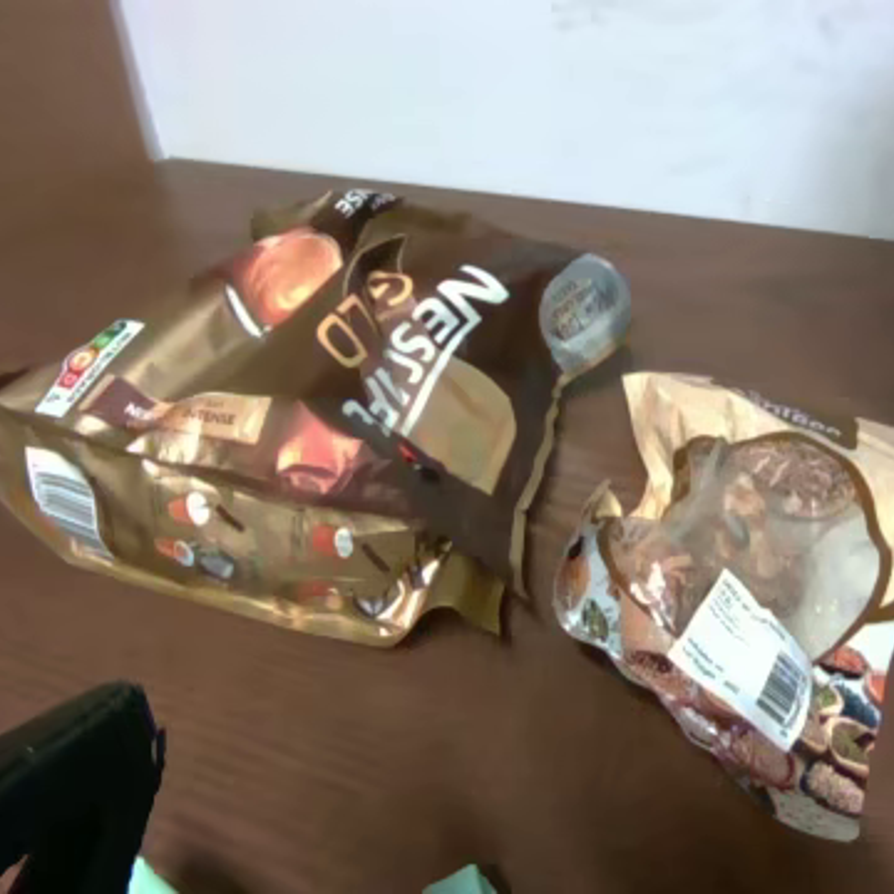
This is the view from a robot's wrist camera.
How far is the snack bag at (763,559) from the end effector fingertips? I'd put it at 8.7 inches.
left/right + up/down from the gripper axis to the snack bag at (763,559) To line the gripper up with the snack bag at (763,559) in its own frame, it should move 3.1 inches right and 3.9 inches down.
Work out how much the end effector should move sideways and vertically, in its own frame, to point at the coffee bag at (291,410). Move the gripper 3.6 inches left and 1.5 inches down.
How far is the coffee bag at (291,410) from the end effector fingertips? I'd put it at 8.2 inches.
